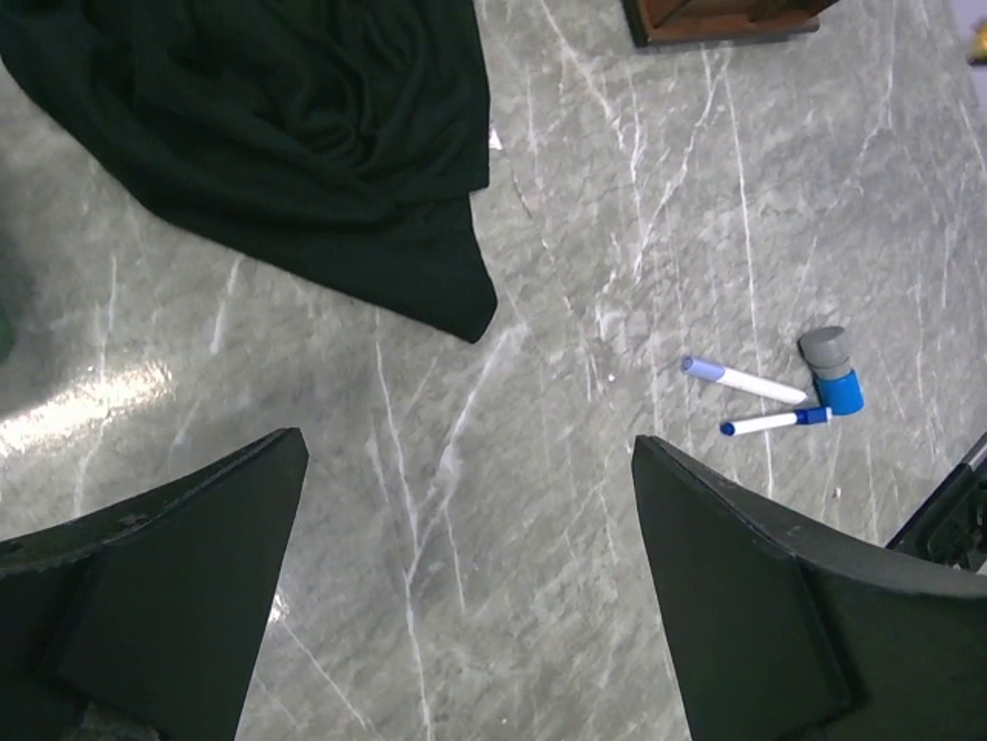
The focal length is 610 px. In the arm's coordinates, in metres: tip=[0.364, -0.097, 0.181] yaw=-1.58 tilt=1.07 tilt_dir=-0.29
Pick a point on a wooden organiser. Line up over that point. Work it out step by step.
Wooden organiser: pixel (659, 22)
Spot straight below the gripper: (325, 445)
Offset right in the image ≈ 0.197 m
Offset up in the image ≈ 0.279 m
Image right, in the arm's axes = (cos(yaw), sin(yaw)) = (cos(-1.58), sin(-1.58)) = (-0.009, -1.000)
Image up, in the arm's axes = (-sin(yaw), cos(yaw)) = (1.000, -0.009)
Move = offset right × image right + offset up × image up = 0.197 × (-0.009, -1.000) + 0.279 × (1.000, -0.009) = (0.277, -0.200) m
Target = tip + move = (0.364, -0.097) + (0.277, -0.200) = (0.641, -0.297) m
Length of the move = √(0.277² + (-0.200)²) = 0.342 m
Lined up before the move (within 0.02 m)? 0.342 ≥ 0.02, so no
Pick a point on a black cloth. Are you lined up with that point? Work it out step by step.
Black cloth: pixel (306, 135)
Spot straight below the gripper: (325, 445)
Offset right in the image ≈ -0.022 m
Offset up in the image ≈ 0.140 m
Image right, in the arm's axes = (cos(yaw), sin(yaw)) = (cos(-1.58), sin(-1.58)) = (-0.009, -1.000)
Image up, in the arm's axes = (-sin(yaw), cos(yaw)) = (1.000, -0.009)
Move = offset right × image right + offset up × image up = -0.022 × (-0.009, -1.000) + 0.140 × (1.000, -0.009) = (0.140, 0.021) m
Target = tip + move = (0.364, -0.097) + (0.140, 0.021) = (0.504, -0.076) m
Length of the move = √(0.140² + 0.021²) = 0.142 m
Lined up (within 0.02 m)? 0.142 ≥ 0.02, so no
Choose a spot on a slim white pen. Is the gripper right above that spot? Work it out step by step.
Slim white pen: pixel (711, 371)
Spot straight below the gripper: (325, 445)
Offset right in the image ≈ 0.257 m
Offset up in the image ≈ 0.053 m
Image right, in the arm's axes = (cos(yaw), sin(yaw)) = (cos(-1.58), sin(-1.58)) = (-0.009, -1.000)
Image up, in the arm's axes = (-sin(yaw), cos(yaw)) = (1.000, -0.009)
Move = offset right × image right + offset up × image up = 0.257 × (-0.009, -1.000) + 0.053 × (1.000, -0.009) = (0.051, -0.257) m
Target = tip + move = (0.364, -0.097) + (0.051, -0.257) = (0.415, -0.354) m
Length of the move = √(0.051² + (-0.257)²) = 0.262 m
Lined up (within 0.02 m)? 0.262 ≥ 0.02, so no
